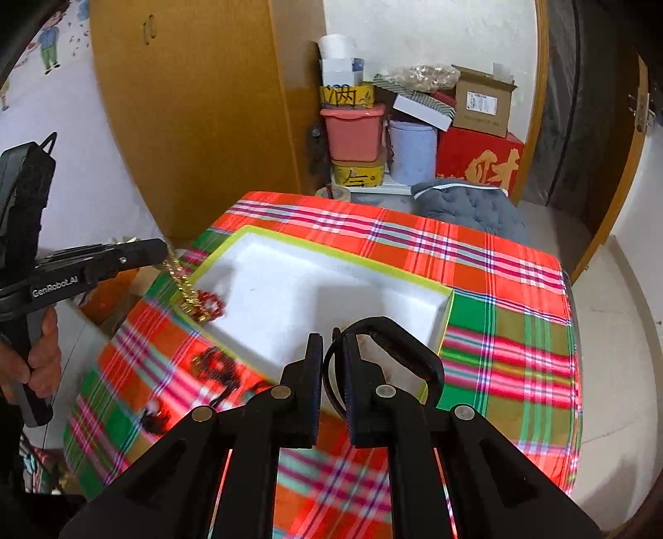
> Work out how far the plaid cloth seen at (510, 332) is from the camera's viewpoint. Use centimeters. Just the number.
22.5
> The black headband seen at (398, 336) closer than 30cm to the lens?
Yes.
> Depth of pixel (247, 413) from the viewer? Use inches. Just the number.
2.5
